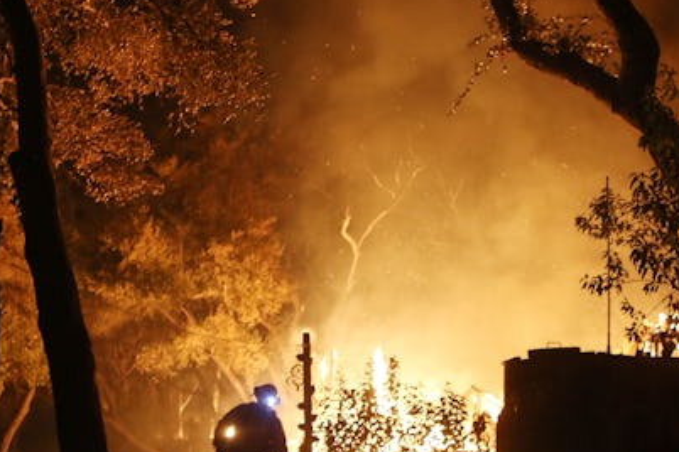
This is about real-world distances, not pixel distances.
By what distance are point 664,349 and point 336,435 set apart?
6.05 metres

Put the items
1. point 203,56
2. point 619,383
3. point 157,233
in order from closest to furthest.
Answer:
point 619,383 < point 203,56 < point 157,233

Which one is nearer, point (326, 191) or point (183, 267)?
point (183, 267)

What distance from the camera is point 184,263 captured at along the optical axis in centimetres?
3827

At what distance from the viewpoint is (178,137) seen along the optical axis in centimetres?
4078

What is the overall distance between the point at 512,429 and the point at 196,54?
27.5 feet

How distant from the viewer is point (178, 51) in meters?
19.3

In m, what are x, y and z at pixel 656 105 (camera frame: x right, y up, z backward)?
(3.38, 1.30, -13.63)

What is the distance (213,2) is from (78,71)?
96.5 inches

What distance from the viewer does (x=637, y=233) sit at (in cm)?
1362

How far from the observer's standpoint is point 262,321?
3929 centimetres

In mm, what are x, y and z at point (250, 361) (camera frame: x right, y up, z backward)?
(-2632, -4056, -38735)

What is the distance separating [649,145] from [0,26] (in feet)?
32.6

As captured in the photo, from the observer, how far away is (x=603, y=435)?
1290 centimetres

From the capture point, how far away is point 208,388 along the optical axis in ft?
152

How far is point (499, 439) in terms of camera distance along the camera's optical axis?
13.6 meters

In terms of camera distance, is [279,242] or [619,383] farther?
[279,242]

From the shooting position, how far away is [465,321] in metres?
47.9

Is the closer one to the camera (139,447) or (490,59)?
(490,59)

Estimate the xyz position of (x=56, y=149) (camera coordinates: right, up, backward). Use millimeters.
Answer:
(-4295, 1153, -20466)

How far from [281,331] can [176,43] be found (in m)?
25.6

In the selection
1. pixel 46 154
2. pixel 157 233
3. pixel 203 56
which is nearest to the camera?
pixel 46 154

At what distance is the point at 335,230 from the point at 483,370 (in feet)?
25.2
